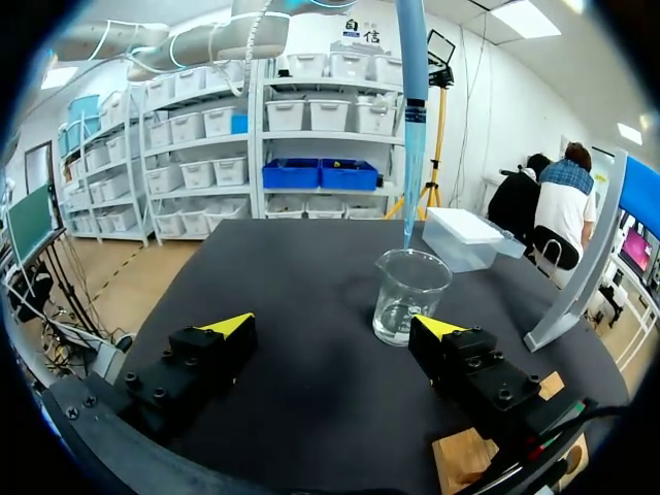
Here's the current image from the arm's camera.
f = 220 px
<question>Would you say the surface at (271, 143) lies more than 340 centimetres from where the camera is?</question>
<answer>No</answer>
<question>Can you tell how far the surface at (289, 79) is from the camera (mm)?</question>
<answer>1204 millimetres</answer>
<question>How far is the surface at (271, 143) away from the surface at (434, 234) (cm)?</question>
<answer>189.5 centimetres</answer>
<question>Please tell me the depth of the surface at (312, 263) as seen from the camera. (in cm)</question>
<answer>32.5 centimetres</answer>
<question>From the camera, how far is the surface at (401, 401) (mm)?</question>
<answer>141 millimetres</answer>
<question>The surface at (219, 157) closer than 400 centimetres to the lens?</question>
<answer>Yes</answer>
